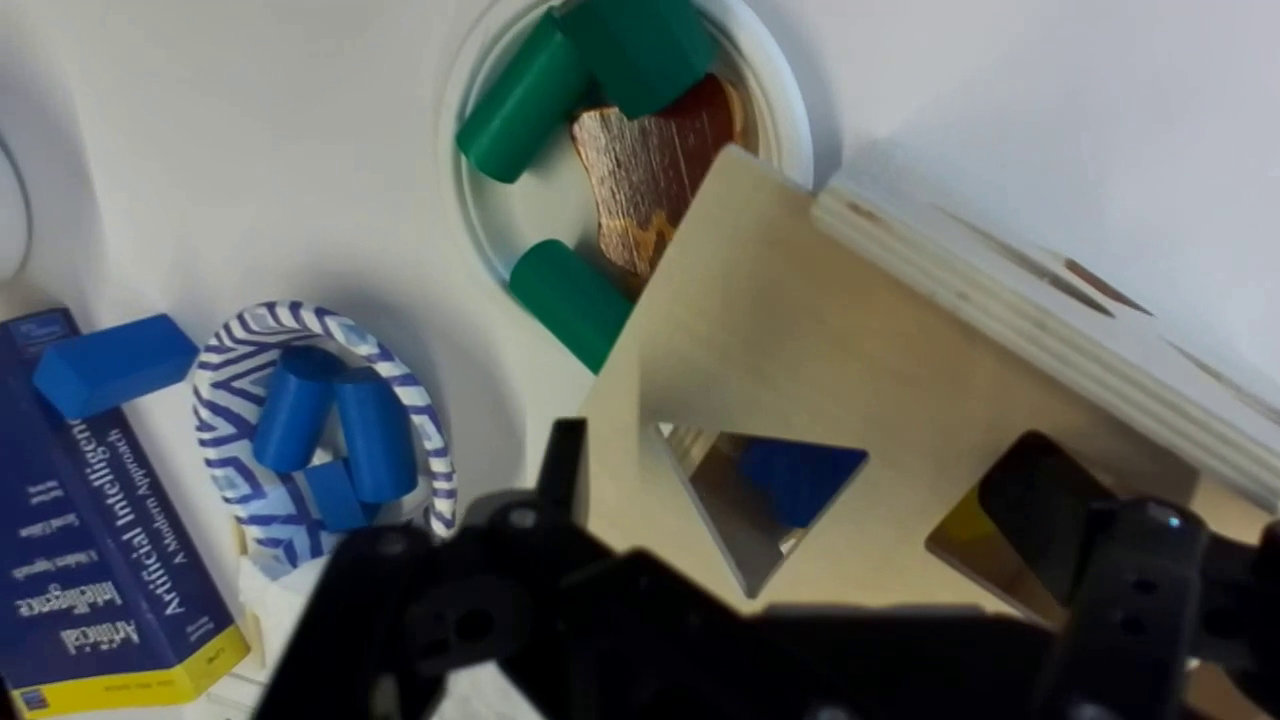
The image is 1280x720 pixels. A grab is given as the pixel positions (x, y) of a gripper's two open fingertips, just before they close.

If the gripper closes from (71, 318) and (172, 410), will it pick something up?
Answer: Yes

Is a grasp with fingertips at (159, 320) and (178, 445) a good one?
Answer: No

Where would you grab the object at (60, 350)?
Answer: [[86, 326], [156, 402]]

